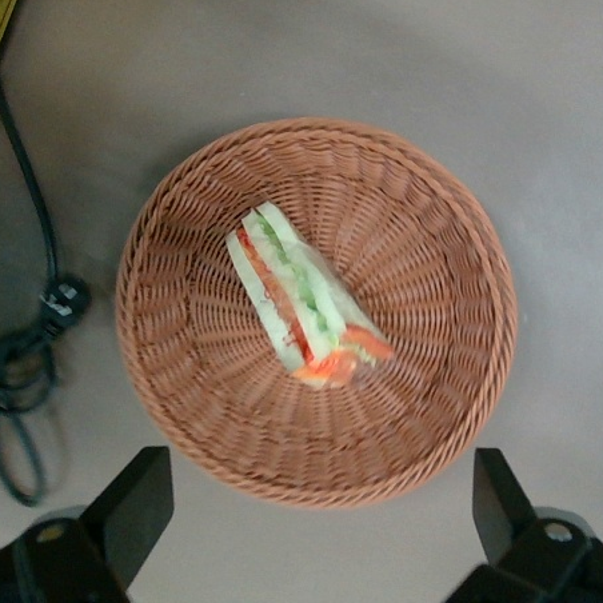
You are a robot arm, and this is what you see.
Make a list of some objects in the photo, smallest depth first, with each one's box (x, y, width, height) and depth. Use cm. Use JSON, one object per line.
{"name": "wrapped sandwich", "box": [225, 203, 169, 184], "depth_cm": 30.5}
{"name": "brown wicker basket", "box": [117, 119, 401, 389], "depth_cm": 39.9}

